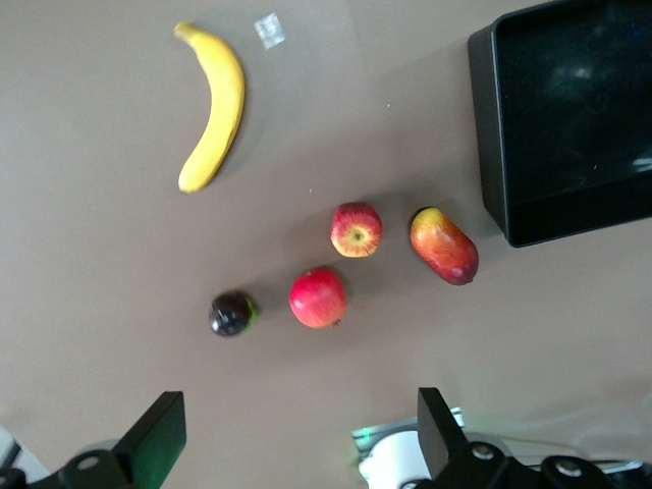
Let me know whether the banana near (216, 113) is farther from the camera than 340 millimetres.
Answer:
Yes
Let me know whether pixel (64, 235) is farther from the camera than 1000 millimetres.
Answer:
No
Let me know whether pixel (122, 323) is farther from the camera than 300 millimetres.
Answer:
Yes
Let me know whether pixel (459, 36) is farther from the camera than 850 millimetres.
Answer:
No
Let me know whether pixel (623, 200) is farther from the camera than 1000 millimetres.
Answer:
No
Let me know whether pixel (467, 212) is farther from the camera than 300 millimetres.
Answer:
Yes
